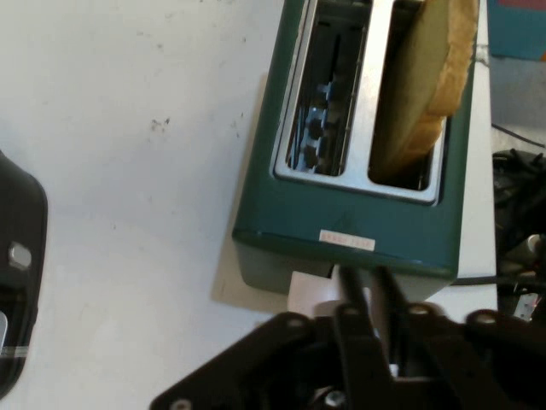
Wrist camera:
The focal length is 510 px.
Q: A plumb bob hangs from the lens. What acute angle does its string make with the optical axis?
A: Approx. 19°.
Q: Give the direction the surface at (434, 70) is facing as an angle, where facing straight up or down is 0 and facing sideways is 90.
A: Approx. 82°.
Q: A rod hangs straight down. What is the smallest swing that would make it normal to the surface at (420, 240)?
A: Approx. 2°.
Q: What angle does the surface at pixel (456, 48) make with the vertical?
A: Approx. 80°.
